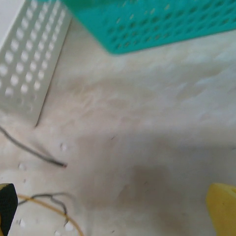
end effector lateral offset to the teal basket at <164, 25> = right: 54 millimetres
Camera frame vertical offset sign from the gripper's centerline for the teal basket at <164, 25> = up
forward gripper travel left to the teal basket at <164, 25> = 143 millimetres
